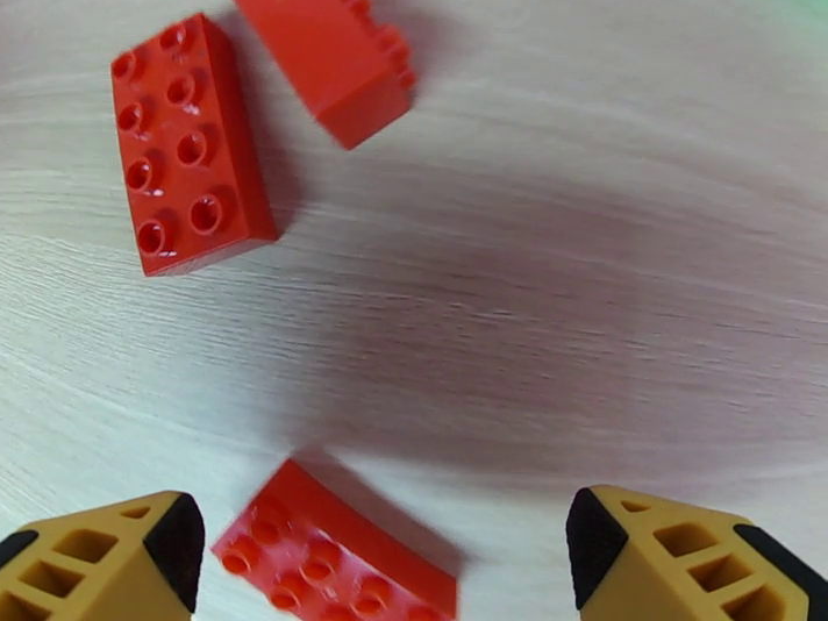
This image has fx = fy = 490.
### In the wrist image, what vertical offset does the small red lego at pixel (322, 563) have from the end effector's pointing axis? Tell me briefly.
A correction of 26 mm down.

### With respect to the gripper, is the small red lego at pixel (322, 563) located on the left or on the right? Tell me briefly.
Easy: left.

